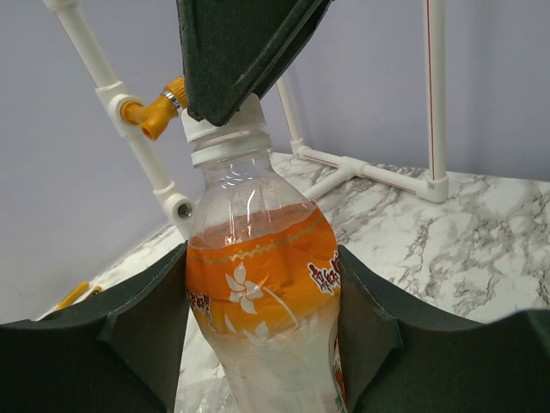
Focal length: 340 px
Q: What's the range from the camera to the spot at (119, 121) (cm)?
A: 39.5
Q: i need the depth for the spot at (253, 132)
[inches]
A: 4.5
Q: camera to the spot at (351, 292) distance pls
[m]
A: 0.107
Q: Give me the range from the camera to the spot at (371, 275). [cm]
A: 10.7
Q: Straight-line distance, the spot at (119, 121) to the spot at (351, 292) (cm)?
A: 37.9
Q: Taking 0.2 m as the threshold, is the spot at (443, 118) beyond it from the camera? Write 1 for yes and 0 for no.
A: 1
